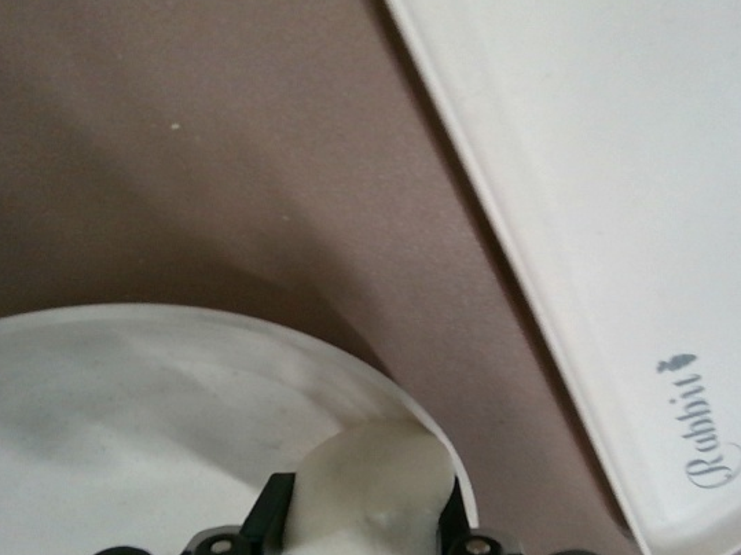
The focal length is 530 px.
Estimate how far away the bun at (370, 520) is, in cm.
13.8
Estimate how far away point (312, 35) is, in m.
0.13
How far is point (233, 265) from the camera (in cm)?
14.4
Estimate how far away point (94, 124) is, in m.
0.12
